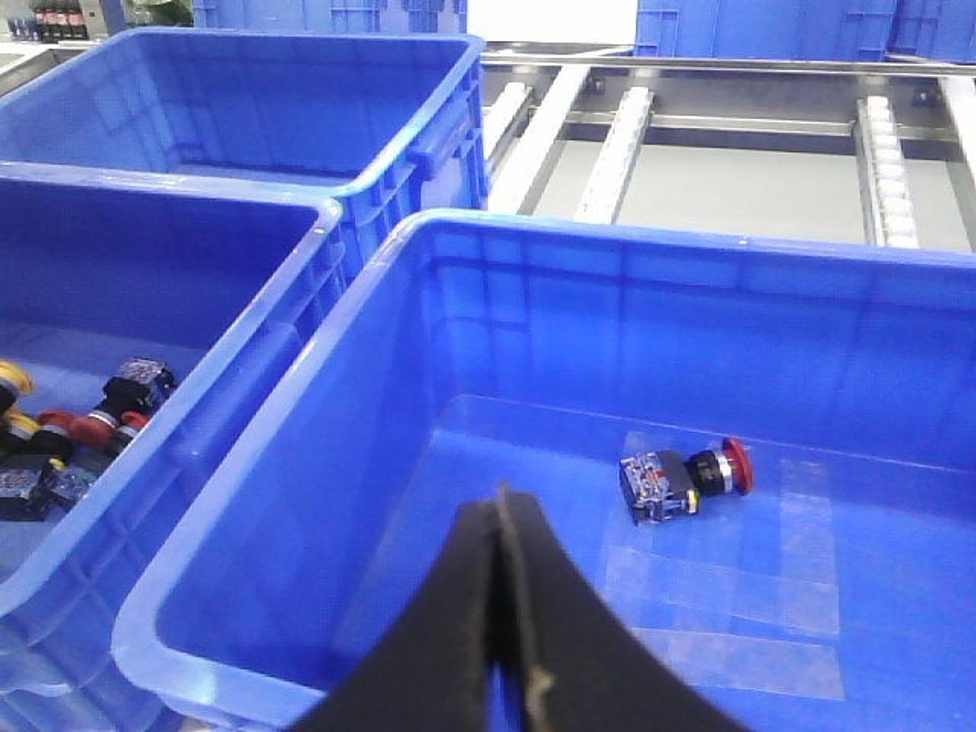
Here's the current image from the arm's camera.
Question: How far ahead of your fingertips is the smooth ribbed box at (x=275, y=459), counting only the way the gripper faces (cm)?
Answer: About 21.4 centimetres

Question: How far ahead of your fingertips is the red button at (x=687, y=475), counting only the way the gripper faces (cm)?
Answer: About 32.2 centimetres

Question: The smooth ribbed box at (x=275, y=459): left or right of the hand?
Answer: Left

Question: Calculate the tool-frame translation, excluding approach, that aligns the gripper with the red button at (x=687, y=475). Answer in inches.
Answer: 4.9 inches to the right, 6.8 inches down

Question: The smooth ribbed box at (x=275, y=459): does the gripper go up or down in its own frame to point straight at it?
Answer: Down

